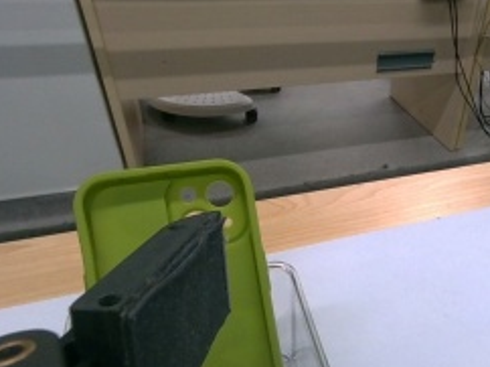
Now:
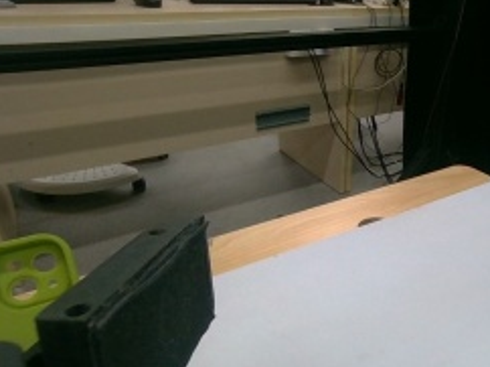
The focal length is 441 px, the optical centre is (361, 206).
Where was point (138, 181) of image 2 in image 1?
[251, 111]
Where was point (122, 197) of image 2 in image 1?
[235, 125]
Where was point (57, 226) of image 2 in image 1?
[177, 145]
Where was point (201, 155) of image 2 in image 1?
[312, 92]
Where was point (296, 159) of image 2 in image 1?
[406, 108]
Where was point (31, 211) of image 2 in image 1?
[156, 128]
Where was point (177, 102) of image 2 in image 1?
[302, 33]
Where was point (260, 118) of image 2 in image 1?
[381, 59]
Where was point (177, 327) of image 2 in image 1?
on the gripper
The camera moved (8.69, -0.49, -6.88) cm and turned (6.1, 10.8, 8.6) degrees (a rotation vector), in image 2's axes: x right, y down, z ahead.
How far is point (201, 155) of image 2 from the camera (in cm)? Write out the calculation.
In image 1: (312, 92)
Lens distortion: small
Corrected for the turn = (312, 92) rotated by (-6.1, -10.8, -8.6) degrees = (214, 152)
Shift in x = 214 - 201 = 13 px
Pixels from centre = 214 - 361 = -147 px
Depth = (focal length × move right - pixels from centre × move ahead) / shift = (441 × 8.69 - (-147) × (-6.88)) / 13 = (3832.29 - 1011.36) / 13 = 2820.93 / 13 = 217.0 cm
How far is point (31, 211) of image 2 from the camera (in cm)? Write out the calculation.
In image 1: (156, 128)
Lens distortion: small
Corrected for the turn = (156, 128) rotated by (-6.1, -10.8, -8.6) degrees = (40, 211)
Shift in x = 40 - 31 = 9 px, too small to triangulate
Depth by eye ≈ 169.0 cm
